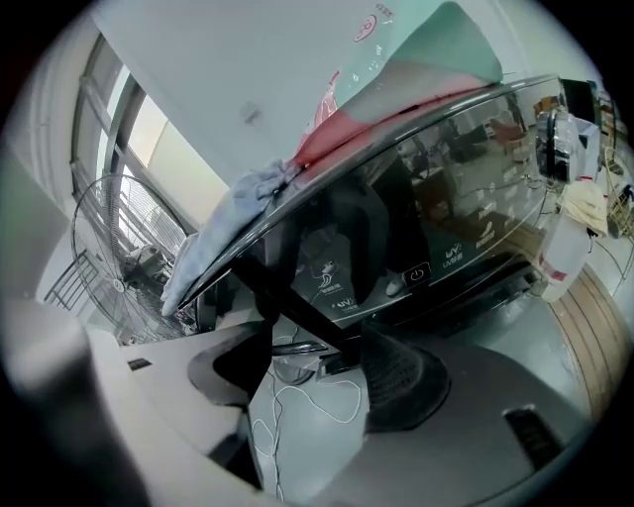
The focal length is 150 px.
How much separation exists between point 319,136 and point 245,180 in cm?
7.9

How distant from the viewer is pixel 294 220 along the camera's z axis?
0.290 ft

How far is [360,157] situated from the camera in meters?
0.053

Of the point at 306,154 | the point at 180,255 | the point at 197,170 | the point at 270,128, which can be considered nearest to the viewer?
the point at 180,255

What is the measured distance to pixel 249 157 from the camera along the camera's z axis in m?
0.692

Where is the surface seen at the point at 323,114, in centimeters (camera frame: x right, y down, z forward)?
(0.5, -11.7, 10.2)

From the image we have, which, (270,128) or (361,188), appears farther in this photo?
(270,128)

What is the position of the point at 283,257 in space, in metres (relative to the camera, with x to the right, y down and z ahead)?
(-0.020, 0.004, 0.086)

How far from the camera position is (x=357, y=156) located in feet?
0.176

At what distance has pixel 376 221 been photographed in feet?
0.216

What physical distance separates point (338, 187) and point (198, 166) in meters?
1.587

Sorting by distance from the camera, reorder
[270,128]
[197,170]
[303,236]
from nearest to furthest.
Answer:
[303,236] < [270,128] < [197,170]

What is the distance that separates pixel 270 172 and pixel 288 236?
10.0 centimetres

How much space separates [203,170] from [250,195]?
149.7cm

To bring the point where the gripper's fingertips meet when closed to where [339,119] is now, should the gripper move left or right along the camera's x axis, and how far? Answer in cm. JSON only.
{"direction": "right", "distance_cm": 2.4}

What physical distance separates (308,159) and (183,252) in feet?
0.579

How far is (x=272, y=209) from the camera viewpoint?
91mm

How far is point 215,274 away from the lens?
96 millimetres

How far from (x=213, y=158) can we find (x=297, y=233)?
3.232 feet

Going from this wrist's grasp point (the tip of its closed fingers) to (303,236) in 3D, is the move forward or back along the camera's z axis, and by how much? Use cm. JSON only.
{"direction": "back", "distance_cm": 3.0}

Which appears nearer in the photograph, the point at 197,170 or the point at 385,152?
the point at 385,152

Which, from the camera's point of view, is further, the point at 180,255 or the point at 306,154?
the point at 306,154

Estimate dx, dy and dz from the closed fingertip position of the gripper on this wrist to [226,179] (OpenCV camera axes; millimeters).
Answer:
(-532, -473, 650)

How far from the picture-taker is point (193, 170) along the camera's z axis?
3.365 feet

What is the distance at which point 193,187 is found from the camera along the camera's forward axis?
1.126 m

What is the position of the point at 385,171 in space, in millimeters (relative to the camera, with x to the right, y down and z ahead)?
(28, -32, 53)

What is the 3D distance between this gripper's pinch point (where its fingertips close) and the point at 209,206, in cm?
163.0
